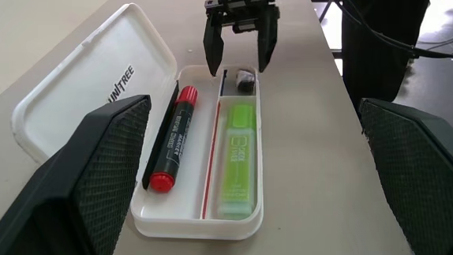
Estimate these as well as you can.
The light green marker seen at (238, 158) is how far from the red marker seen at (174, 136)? 0.06 m.
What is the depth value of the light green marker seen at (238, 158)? 0.25 m.
